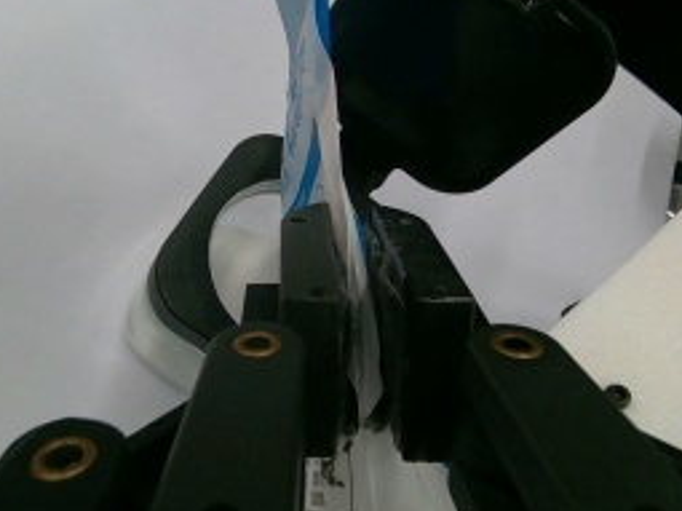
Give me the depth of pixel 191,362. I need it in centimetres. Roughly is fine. 23 cm
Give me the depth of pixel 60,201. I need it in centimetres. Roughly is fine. 23 cm
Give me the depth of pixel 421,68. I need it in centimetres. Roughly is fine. 17 cm
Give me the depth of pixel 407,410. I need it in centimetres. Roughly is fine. 9 cm
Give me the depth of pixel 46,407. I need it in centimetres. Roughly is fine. 21 cm
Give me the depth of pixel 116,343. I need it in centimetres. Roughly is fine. 22 cm
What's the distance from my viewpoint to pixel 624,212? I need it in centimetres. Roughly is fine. 39 cm
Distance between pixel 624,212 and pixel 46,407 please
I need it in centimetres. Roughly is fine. 36 cm
